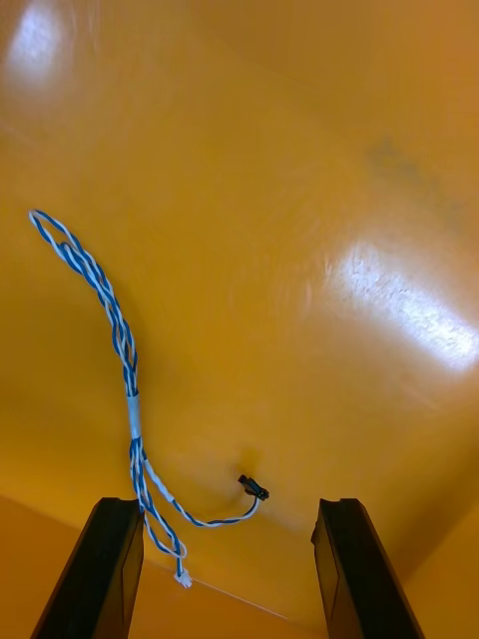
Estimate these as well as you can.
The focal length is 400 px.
(1) Please report the distance between the lens and the spot at pixel 179,106. Tell me briefly.
Solution: Close to 138 mm.
(2) Please determine whether the spot at pixel 224,134 is closer to the camera than the spot at pixel 352,467.
Solution: yes
(3) I want to know how far the spot at pixel 290,507 is from the camera. Tell me briefly.
Solution: It's about 184 mm away.
(4) how far the spot at pixel 179,106 from the spot at pixel 335,437
Tell me briefly.
Solution: Close to 150 mm.
(5) Is the distance from the camera to the spot at pixel 335,437 smaller than the distance from the camera to the spot at pixel 130,290?
Solution: no
(6) How far does the spot at pixel 226,472 lie from the point of view of this shot? Tell me briefly.
Solution: The spot at pixel 226,472 sits about 176 mm away.
(7) Checking: how far is the spot at pixel 130,290 from the spot at pixel 290,507? Tell me briefly.
Solution: I get 124 mm.
